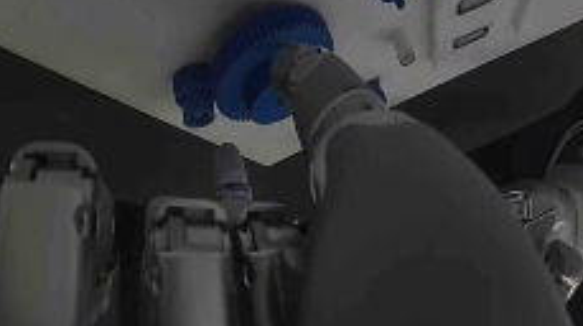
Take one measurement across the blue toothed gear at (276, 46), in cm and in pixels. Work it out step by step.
Real size ≈ 5.6 cm
Edge pixels: (229, 118), (304, 6)
Apparent size = √((304 − 229)² + (118 − 6)²) = 135 px
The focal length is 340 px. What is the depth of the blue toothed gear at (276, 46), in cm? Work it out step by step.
Distance from the camera = focal length × real size / apparent size = 340 × 5.6 / 135 = 14.1 cm
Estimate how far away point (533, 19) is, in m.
0.202
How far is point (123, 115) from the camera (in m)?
0.175
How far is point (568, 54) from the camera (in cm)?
31.1
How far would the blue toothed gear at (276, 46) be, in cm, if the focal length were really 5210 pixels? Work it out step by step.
Distance from the camera = focal length × real size / apparent size = 5210 × 5.6 / 135 = 216.1 cm
